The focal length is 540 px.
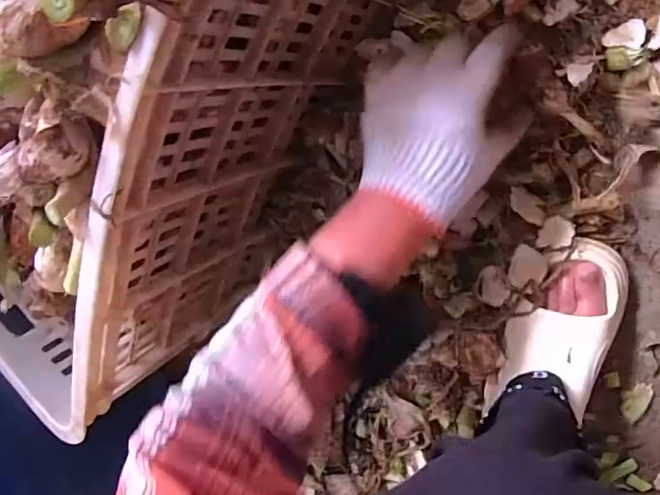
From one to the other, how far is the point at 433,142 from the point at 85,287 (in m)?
0.24

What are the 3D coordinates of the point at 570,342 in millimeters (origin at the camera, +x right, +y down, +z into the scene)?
(197, 79, 411)

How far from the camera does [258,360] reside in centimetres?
29.7

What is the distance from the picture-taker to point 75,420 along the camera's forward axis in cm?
39.0

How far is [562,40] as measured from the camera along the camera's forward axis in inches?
16.07

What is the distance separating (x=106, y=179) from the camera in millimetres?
288

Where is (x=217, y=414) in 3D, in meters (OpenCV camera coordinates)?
(-0.065, 0.088, 0.284)

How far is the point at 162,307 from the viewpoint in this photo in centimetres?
46.0

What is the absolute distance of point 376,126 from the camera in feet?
1.17

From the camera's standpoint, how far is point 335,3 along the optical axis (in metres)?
0.40

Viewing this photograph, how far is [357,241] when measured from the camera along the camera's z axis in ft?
1.05

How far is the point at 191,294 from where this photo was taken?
1.635ft

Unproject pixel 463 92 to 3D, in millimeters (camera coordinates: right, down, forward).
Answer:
(82, -101, 332)
